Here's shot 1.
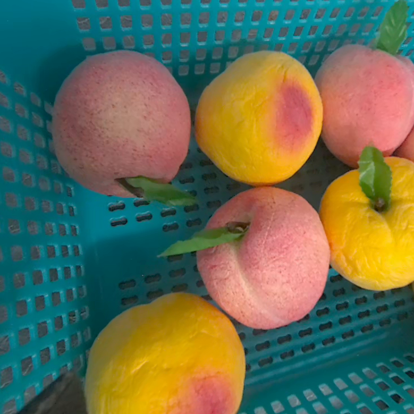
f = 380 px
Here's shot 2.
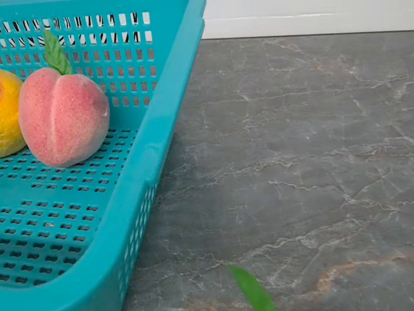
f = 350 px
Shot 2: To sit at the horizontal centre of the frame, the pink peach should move right.
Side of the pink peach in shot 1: left.
